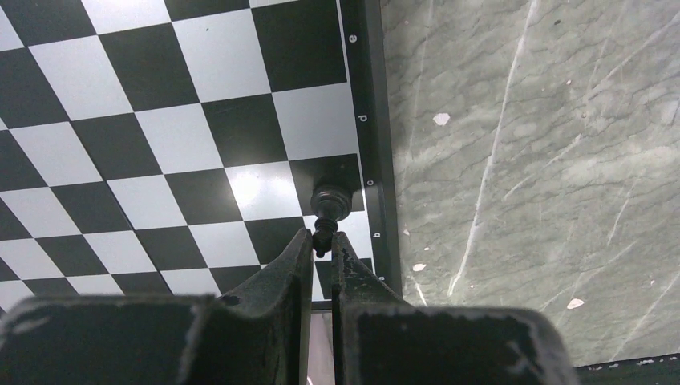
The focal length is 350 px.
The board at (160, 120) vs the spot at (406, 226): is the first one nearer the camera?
Yes.

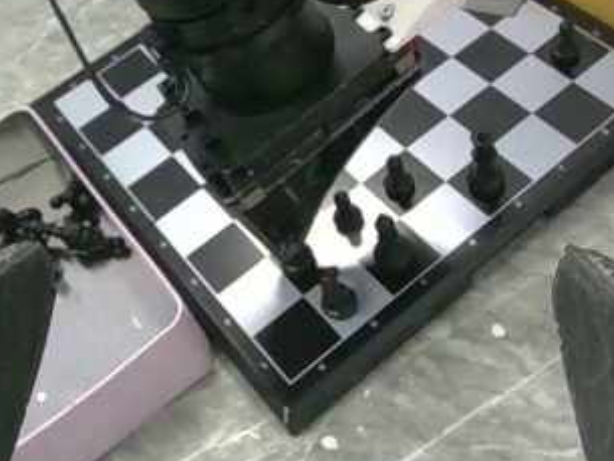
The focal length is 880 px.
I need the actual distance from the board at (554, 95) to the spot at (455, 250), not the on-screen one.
Roughly 0.110m.

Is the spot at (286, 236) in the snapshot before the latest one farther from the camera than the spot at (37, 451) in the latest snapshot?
No.

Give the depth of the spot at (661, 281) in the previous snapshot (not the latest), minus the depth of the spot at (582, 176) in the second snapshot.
-0.232m.

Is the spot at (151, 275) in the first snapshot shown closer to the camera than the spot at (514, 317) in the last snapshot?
Yes.

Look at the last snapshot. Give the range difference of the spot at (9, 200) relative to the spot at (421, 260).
Roughly 0.097m.

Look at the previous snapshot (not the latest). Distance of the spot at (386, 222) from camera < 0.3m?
Yes.

